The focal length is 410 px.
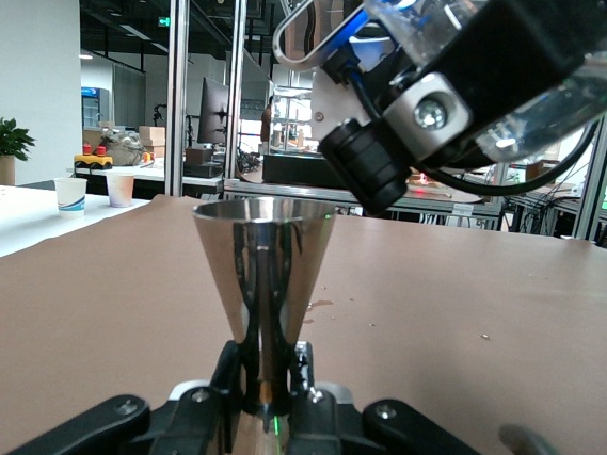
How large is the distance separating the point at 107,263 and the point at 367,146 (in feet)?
1.695

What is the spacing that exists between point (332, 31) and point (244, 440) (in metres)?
0.219

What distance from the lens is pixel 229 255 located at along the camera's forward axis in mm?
118

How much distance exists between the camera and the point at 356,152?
229 millimetres

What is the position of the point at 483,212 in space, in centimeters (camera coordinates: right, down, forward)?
(77.9, -6.5, 180.0)

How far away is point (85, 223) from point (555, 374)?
2.771 feet

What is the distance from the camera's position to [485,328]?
515 millimetres

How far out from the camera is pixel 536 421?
13.58 inches

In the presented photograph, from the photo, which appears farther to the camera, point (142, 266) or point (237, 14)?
point (237, 14)

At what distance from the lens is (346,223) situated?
1082 millimetres

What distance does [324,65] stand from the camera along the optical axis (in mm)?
251

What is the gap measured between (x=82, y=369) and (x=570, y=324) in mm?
584

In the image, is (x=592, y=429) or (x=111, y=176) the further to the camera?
(x=111, y=176)

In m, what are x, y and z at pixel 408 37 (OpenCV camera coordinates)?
(0.052, -0.094, 0.205)

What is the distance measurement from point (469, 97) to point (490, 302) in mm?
495

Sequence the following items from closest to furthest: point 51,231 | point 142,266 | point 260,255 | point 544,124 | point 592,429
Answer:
point 260,255 < point 544,124 < point 592,429 < point 142,266 < point 51,231

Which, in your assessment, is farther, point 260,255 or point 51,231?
point 51,231

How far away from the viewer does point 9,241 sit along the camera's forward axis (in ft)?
2.244

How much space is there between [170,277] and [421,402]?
37.7 cm

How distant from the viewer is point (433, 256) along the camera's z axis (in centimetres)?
83.2

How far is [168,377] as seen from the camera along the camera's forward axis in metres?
0.352

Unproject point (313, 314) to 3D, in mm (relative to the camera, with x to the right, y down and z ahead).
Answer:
(12, 107, 508)

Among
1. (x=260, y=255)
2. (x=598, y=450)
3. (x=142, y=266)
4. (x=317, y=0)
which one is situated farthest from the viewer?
(x=142, y=266)
